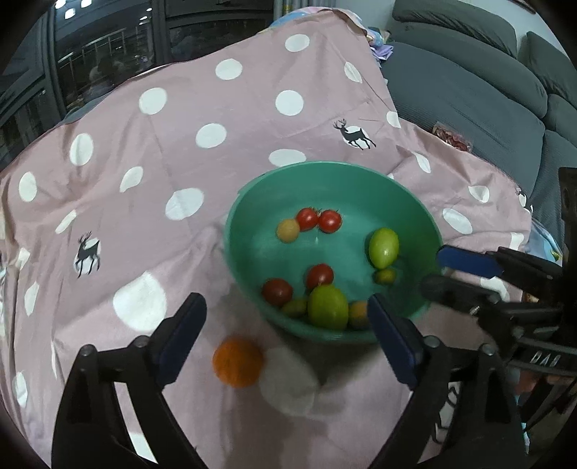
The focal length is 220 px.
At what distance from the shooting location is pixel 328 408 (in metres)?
0.129

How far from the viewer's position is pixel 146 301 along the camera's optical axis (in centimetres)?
20.0

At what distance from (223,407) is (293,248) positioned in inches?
7.71

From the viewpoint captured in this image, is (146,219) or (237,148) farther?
(237,148)

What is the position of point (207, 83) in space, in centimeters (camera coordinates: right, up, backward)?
(-19.7, 36.8, -41.4)

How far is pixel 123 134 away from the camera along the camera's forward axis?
352 mm

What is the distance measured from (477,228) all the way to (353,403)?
390 millimetres

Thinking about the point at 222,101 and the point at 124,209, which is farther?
the point at 222,101

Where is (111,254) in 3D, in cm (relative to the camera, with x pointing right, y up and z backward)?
(-27.2, -2.8, -25.6)

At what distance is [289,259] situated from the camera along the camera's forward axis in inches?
10.18

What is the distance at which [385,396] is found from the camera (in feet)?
0.434

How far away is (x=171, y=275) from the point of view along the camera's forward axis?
0.216 metres

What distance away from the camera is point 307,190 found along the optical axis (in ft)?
0.900

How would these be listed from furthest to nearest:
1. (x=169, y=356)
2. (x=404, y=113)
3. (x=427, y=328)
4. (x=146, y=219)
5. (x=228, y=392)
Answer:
(x=404, y=113) > (x=146, y=219) > (x=427, y=328) > (x=228, y=392) > (x=169, y=356)

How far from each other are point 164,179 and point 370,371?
428 millimetres

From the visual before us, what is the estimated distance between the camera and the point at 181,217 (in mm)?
304

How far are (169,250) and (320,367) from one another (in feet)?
0.766

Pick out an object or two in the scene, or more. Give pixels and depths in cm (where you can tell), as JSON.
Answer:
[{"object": "big green fruit", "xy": [327, 307], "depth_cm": 18.5}, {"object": "orange", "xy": [238, 361], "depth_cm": 15.3}, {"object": "grey sofa", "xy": [469, 101]}, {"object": "teal bowl", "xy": [325, 165], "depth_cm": 25.7}, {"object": "pink cloth", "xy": [180, 144], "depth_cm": 41.2}]
